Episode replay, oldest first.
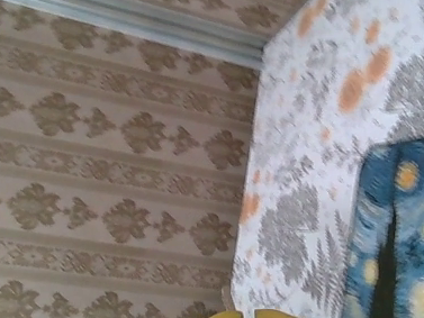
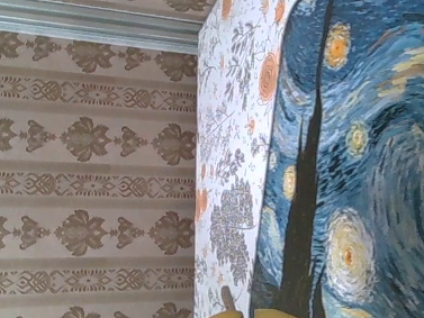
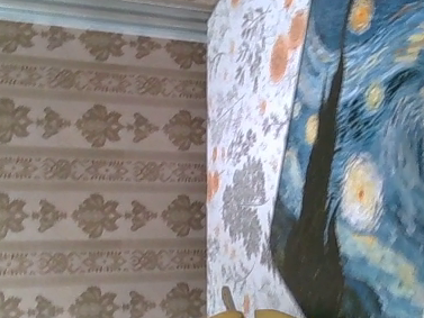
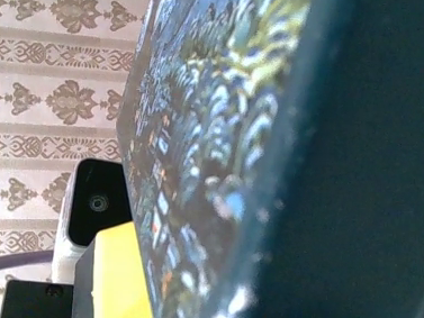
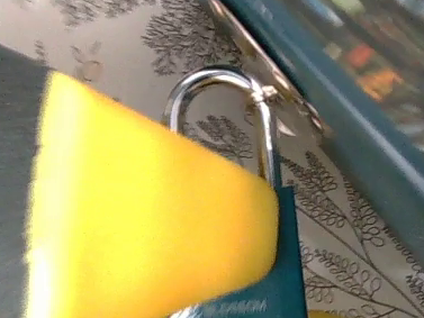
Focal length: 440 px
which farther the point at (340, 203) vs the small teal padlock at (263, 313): the point at (340, 203)
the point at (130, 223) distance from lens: 6 cm
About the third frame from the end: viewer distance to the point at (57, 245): 68 cm
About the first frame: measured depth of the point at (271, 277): 49 cm
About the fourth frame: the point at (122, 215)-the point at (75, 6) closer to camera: the point at (122, 215)
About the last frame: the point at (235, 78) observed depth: 9 cm
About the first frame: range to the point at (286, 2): 64 cm
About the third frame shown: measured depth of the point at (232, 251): 52 cm
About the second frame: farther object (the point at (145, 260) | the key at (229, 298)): the point at (145, 260)
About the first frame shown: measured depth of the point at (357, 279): 20 cm
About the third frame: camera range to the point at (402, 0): 22 cm
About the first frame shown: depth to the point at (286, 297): 44 cm
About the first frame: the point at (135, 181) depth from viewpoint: 70 cm
